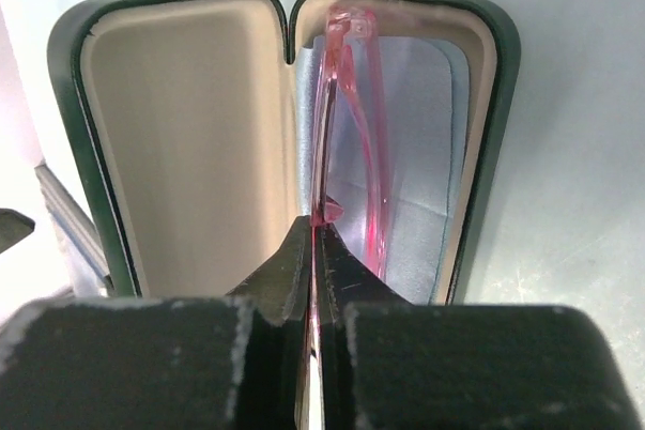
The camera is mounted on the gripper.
the case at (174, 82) axial distance ahead of gripper (cm): 0.8
the case left/right from fingers (cm): left 3.7
